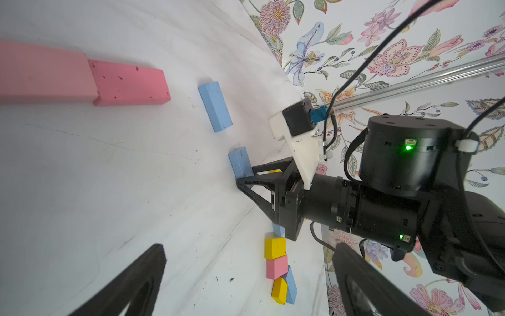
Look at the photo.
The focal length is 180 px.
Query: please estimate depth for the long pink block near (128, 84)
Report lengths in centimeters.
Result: 14.6 cm
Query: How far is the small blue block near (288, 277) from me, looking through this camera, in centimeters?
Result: 34.1 cm
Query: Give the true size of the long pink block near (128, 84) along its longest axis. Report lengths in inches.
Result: 2.2 in
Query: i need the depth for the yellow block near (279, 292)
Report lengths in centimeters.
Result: 30.6 cm
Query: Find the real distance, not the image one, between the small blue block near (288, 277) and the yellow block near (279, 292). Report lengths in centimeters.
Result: 4.2 cm
